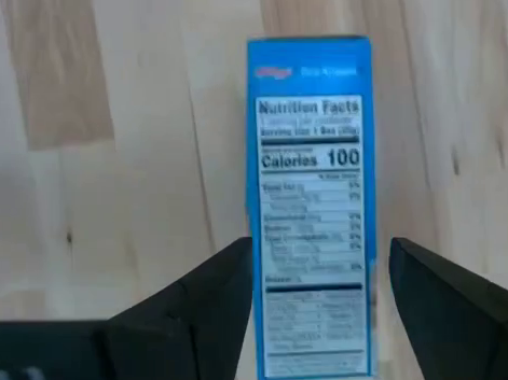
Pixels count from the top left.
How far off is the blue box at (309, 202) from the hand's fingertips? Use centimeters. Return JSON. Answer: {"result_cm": 2.2}
